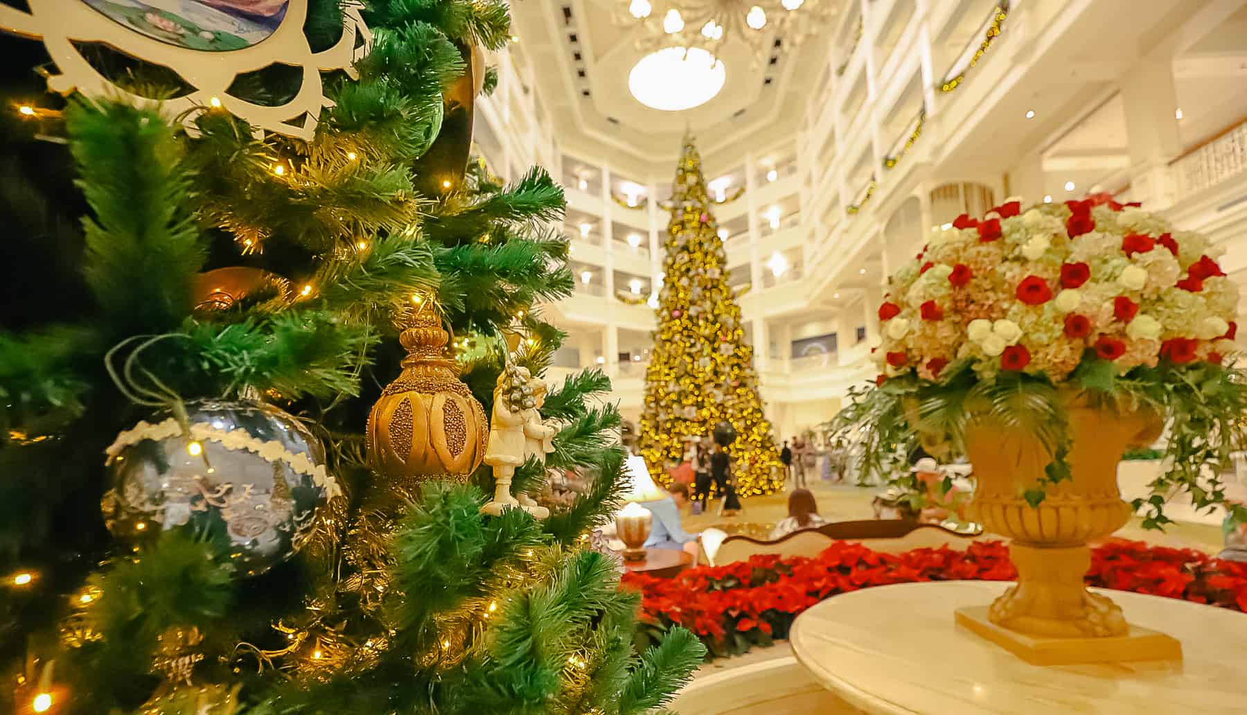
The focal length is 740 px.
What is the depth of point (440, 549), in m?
0.951
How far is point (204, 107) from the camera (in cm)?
102.0
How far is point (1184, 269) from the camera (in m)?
1.819
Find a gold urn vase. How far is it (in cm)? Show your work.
Position in the image: (1059, 538)
Edge pixels: (1064, 663), (1069, 395)
Span in pixels = √((1069 − 1064)² + (663 − 395)²) = 268 px
Physical span ≈ 63.7 cm
Distance = focal length × physical span / span in pixels = 740 × 63.7 / 268 = 175.9 cm
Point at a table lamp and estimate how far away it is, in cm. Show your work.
Position in the image: (634, 510)
Edge pixels: (631, 560), (641, 458)
Span in pixels = √((641 − 631)² + (560 − 458)²) = 102 px
Physical span ≈ 56.4 cm
Distance = focal length × physical span / span in pixels = 740 × 56.4 / 102 = 409.2 cm
